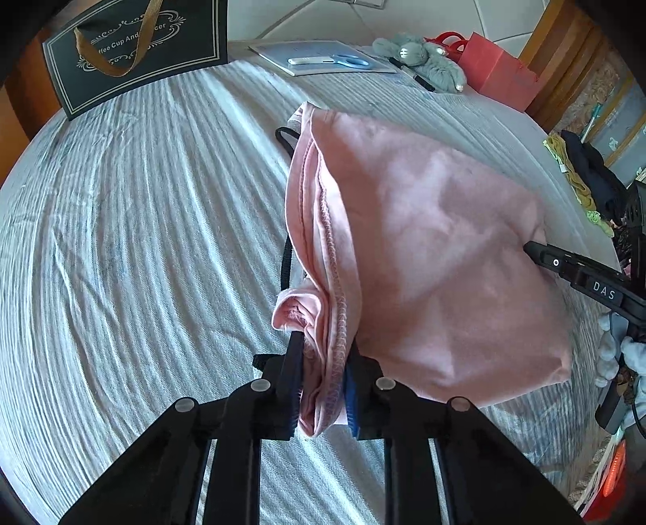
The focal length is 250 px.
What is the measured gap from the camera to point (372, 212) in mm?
140

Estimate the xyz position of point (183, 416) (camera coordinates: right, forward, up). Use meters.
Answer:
(-0.041, 0.057, -0.042)

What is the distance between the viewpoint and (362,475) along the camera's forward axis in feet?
0.339

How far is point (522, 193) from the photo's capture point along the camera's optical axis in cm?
16.9

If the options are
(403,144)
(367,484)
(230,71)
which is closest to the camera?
(367,484)

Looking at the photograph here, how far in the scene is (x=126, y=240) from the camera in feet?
0.429

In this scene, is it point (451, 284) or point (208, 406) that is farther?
point (451, 284)

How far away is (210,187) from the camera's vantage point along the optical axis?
0.508ft

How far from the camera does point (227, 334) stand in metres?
0.123

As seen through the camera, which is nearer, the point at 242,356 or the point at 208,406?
the point at 208,406

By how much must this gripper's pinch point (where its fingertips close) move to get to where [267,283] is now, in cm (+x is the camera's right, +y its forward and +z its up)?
(-2.9, 0.6, 3.0)

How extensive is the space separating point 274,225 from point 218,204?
0.138 ft

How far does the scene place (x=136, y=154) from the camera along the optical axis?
0.159 meters

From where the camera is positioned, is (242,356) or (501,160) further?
(501,160)

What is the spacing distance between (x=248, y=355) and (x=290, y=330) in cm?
3.1

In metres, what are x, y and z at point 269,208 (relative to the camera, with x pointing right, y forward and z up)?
(-0.033, 0.155, 0.043)

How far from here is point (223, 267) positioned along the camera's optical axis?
0.446 feet

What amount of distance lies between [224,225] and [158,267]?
5.0cm

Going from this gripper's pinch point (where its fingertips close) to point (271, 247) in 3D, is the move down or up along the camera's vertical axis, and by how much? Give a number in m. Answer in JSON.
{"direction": "up", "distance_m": 0.051}

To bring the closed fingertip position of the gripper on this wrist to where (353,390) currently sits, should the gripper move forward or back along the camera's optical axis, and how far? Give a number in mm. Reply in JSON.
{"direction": "back", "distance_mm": 55}

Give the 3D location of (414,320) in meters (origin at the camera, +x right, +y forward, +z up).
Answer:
(0.049, 0.121, -0.024)

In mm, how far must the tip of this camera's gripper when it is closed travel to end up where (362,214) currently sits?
74

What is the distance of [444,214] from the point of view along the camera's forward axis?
143 mm

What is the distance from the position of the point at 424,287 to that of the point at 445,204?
6.3cm

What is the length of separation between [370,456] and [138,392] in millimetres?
135

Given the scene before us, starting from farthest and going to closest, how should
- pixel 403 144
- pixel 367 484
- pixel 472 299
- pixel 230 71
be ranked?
1. pixel 230 71
2. pixel 403 144
3. pixel 472 299
4. pixel 367 484

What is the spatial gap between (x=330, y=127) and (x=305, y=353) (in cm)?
14.4
